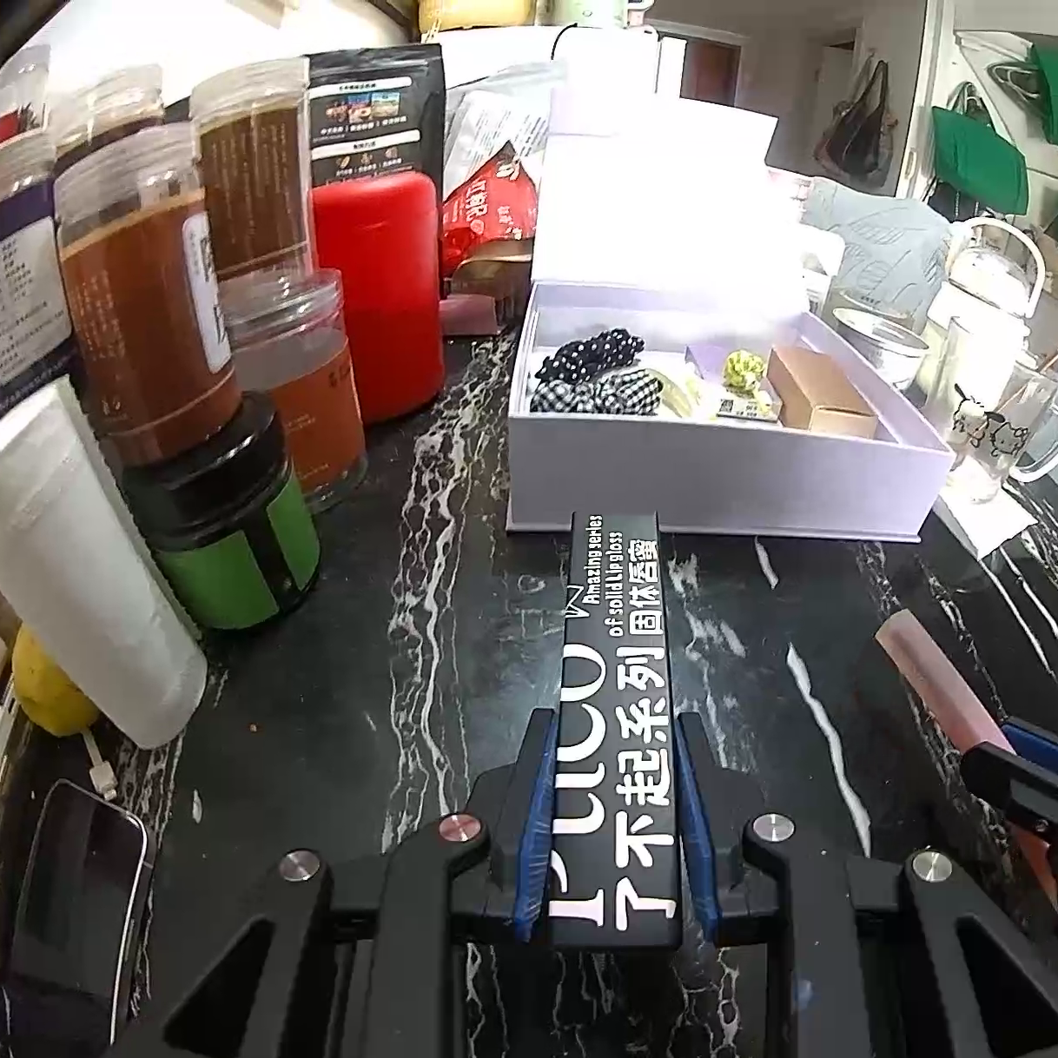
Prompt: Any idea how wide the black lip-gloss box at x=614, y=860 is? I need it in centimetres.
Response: 2.4 centimeters

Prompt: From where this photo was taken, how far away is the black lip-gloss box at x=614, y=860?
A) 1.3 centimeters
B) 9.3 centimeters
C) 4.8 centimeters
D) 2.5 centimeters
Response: B) 9.3 centimeters

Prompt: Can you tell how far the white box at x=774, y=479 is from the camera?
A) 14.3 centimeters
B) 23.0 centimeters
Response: B) 23.0 centimeters

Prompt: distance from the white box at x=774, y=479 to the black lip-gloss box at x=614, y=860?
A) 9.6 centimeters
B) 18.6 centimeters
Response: B) 18.6 centimeters

